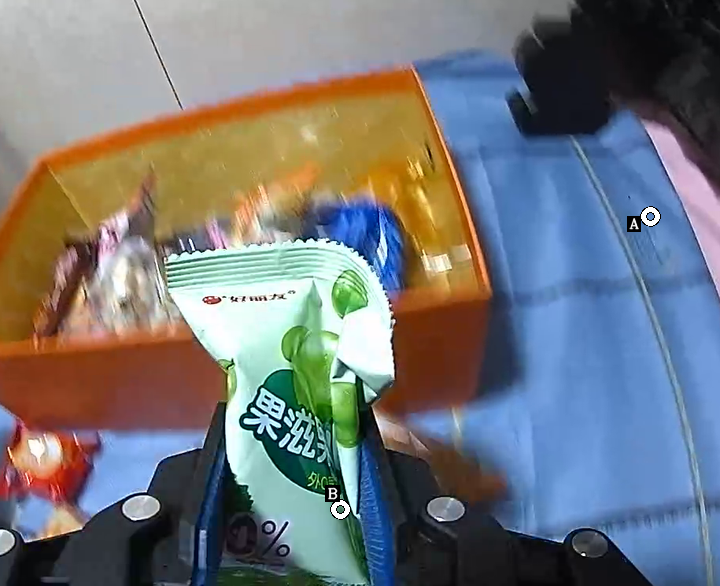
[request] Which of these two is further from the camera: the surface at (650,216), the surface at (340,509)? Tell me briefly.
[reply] It would be the surface at (650,216).
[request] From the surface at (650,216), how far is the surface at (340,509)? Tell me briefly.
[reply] It comes to 0.380 m.
